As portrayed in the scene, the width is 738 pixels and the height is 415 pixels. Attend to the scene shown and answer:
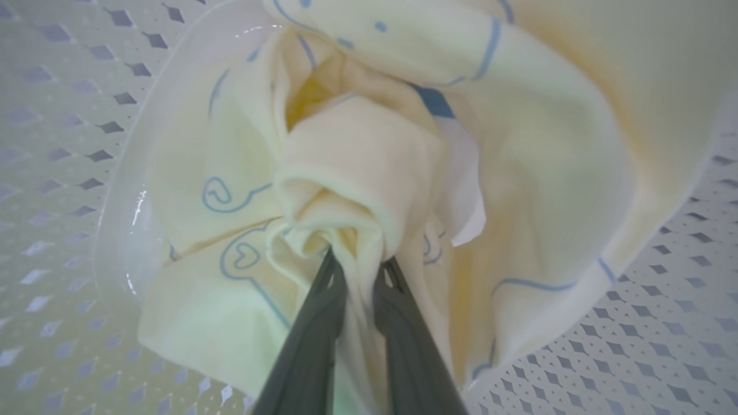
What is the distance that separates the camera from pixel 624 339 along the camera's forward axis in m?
0.14
